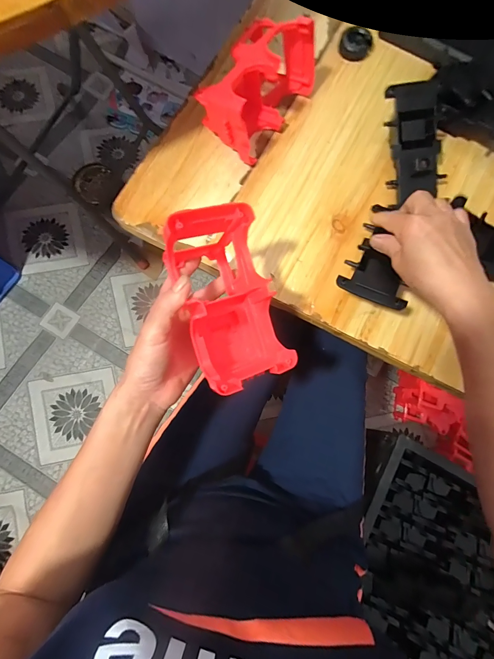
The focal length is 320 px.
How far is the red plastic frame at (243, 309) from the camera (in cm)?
29.3
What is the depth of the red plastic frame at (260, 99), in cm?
39.3
